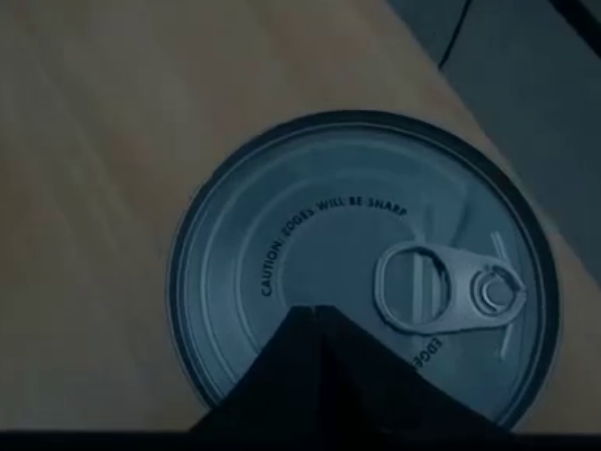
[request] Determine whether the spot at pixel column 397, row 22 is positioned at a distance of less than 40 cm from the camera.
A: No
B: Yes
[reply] B
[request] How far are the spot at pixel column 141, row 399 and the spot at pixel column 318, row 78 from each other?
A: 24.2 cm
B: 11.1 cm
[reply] B
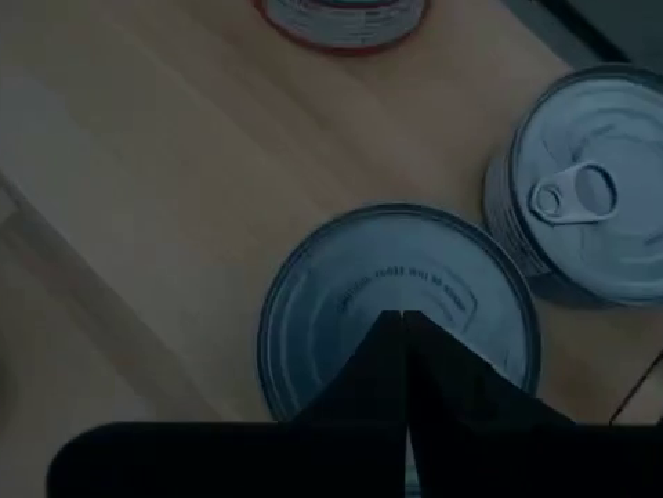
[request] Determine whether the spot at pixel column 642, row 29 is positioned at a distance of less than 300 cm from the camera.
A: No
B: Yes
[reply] B
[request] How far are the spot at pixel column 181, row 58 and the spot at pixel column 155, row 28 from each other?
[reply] 1.7 cm.
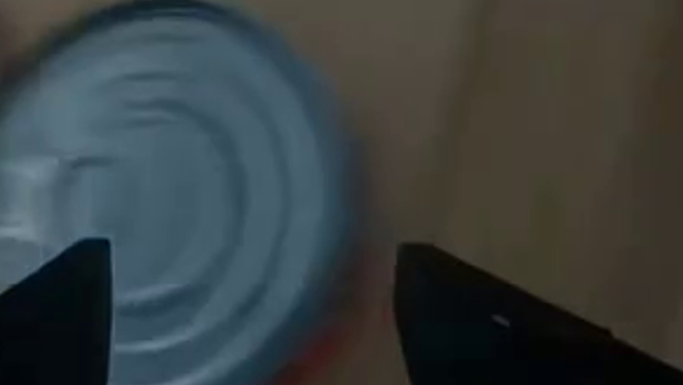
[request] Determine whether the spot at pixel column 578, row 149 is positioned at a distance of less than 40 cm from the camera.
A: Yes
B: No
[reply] A
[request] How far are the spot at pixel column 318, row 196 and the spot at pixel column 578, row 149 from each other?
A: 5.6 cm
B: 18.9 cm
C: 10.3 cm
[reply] B
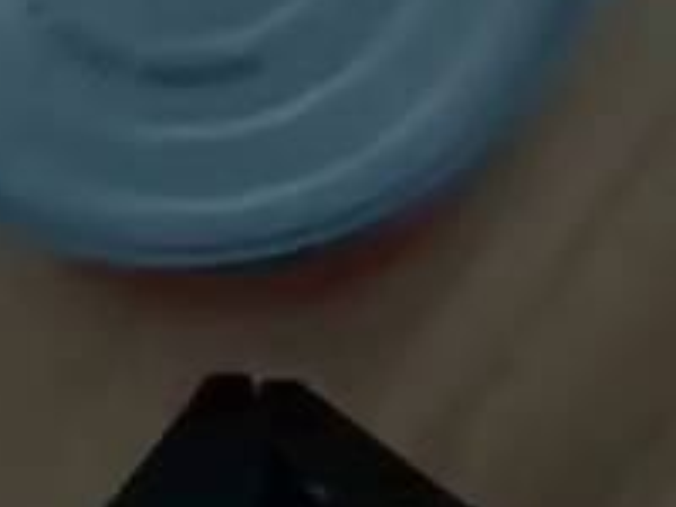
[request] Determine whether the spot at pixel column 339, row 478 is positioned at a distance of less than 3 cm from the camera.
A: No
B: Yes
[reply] A
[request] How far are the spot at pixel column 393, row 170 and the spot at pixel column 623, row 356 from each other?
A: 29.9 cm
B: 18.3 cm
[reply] B
